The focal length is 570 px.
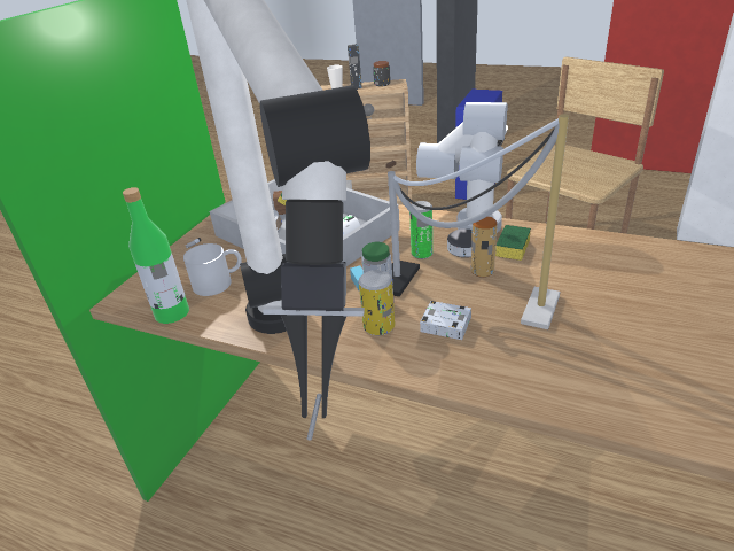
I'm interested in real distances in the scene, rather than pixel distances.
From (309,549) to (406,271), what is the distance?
0.878 metres

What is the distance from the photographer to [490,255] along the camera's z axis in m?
1.271

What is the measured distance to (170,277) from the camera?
120.7 centimetres

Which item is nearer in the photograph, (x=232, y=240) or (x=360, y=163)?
(x=360, y=163)

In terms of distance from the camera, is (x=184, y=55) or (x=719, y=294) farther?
(x=184, y=55)

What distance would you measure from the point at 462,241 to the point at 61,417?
5.459 ft

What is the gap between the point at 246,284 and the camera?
1.137 metres

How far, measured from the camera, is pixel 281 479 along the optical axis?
182.6 cm

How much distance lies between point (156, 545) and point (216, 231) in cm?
93.6

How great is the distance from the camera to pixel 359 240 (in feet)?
4.568

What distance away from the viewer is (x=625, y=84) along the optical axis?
2345 millimetres

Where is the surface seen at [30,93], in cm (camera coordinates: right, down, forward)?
(-71.5, -38.6, 122.1)

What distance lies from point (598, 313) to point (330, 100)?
2.634 feet

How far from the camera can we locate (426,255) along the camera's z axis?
4.522 feet

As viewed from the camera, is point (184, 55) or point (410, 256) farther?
point (184, 55)

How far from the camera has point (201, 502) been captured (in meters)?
1.779

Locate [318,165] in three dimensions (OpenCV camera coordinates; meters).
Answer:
(-0.052, -0.117, 0.614)
